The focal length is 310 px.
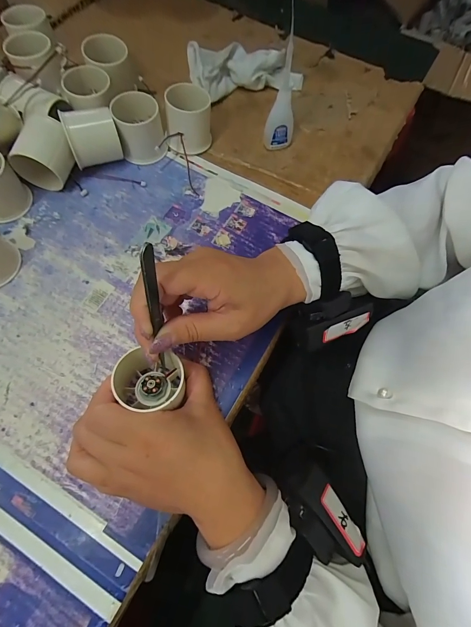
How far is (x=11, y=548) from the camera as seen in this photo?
0.724 ft

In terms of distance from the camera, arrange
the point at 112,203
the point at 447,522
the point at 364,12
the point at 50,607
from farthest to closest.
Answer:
1. the point at 364,12
2. the point at 112,203
3. the point at 50,607
4. the point at 447,522

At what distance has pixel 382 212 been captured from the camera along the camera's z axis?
0.888ft

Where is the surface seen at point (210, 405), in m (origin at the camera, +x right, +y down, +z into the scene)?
(-0.019, 0.071, 0.235)

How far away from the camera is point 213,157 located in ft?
1.232

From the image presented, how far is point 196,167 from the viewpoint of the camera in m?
0.368

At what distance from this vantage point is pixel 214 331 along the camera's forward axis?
0.211 metres

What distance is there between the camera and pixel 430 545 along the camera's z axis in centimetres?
16.8

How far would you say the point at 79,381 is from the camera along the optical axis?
0.876 feet

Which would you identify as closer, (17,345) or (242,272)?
(242,272)

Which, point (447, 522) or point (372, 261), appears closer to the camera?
point (447, 522)

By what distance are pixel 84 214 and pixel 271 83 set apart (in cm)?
31.6

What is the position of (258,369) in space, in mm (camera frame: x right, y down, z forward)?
(21, 52, 281)

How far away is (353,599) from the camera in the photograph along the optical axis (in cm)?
20.1

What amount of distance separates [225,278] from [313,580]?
0.211m

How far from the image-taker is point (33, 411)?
0.256 metres

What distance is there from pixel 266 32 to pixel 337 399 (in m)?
0.559

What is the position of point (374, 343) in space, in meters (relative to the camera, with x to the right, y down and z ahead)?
(0.116, 0.025, 0.257)

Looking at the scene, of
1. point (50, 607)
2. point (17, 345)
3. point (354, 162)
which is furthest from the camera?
point (354, 162)

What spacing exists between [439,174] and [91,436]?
1.227 ft

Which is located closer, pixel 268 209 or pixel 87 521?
pixel 87 521

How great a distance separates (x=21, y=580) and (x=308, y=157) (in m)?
0.481

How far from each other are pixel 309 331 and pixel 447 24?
1.613m
